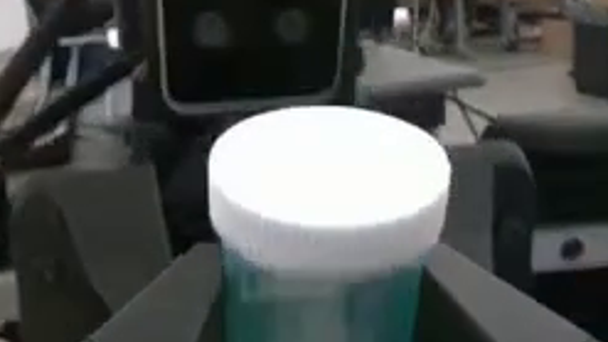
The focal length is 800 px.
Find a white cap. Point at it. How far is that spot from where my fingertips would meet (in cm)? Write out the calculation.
Where the fingertips would meet: at (307, 275), depth ≈ 10.9 cm
White cap: at (328, 173), depth ≈ 9.1 cm
Forward = object depth - fingertip depth = 9.1 - 10.9 = -1.8 cm
Right of the fingertips ≈ 0.1 cm
Down from the fingertips ≈ -1.5 cm
Straight-line distance = √(forward² + right² + down²) = √((-1.8)² + 0.1² + (-1.5)²) = 2.3 cm
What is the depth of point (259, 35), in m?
0.185
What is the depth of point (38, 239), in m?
0.157
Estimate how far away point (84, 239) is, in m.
0.153
